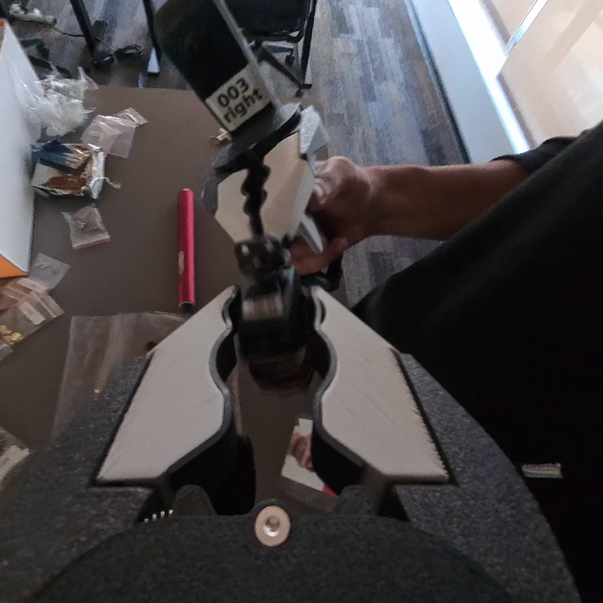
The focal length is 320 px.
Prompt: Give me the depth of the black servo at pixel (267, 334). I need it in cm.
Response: 11.5

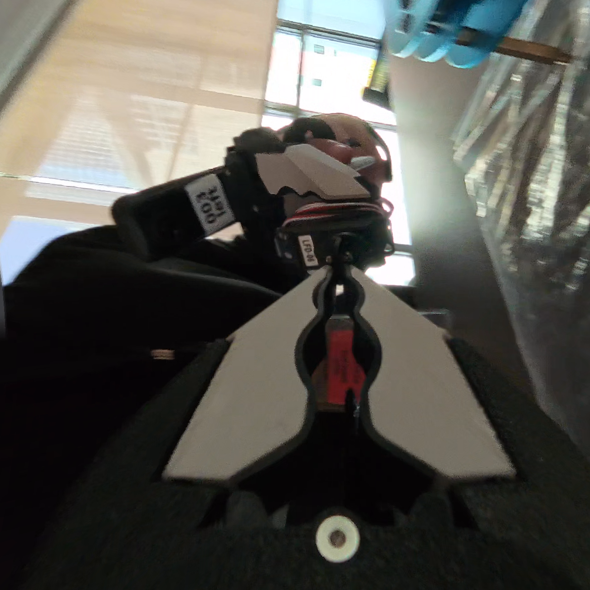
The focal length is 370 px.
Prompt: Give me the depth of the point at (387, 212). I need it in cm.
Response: 16.4

